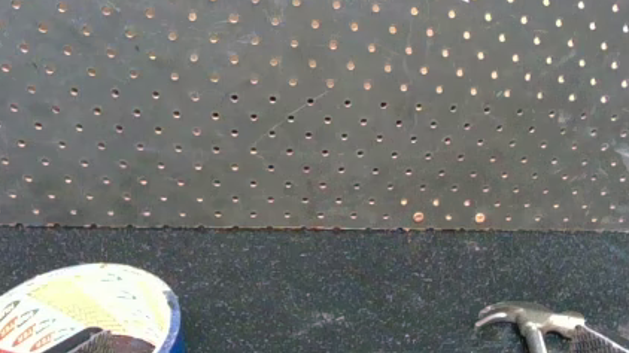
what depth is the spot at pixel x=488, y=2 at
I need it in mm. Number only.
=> 311
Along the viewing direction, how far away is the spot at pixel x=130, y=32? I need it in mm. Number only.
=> 312
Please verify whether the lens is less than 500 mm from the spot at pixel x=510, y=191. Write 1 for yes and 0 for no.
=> 1
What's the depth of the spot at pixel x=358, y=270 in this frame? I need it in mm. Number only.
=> 339
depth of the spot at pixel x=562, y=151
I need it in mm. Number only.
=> 358
